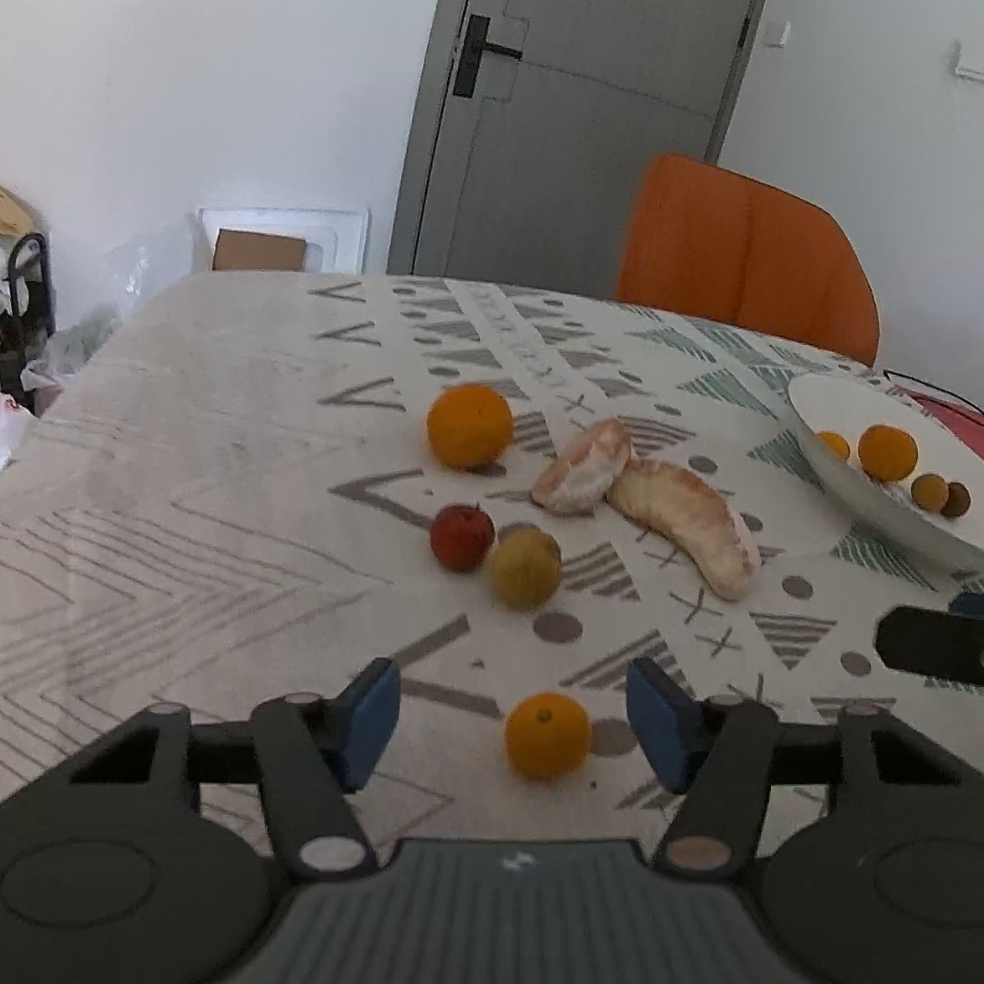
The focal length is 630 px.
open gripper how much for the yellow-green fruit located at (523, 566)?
~2.7 centimeters.
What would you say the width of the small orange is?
~2.5 centimeters.
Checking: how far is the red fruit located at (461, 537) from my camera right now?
~22.4 centimeters.
